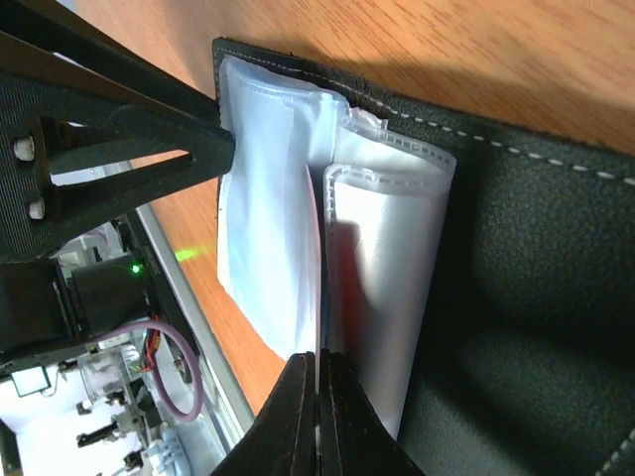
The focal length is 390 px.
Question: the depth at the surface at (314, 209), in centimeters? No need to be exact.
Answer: 11 centimeters from the camera.

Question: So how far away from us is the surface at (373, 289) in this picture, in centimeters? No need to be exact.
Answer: Close to 9 centimeters.

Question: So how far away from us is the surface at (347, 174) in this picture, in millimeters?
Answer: 88 millimeters or so.

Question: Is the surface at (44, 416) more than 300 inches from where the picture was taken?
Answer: no

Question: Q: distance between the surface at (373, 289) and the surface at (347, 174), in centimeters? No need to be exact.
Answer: About 3 centimeters, straight-line.

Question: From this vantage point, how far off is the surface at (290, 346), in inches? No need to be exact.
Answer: The depth is 5 inches.

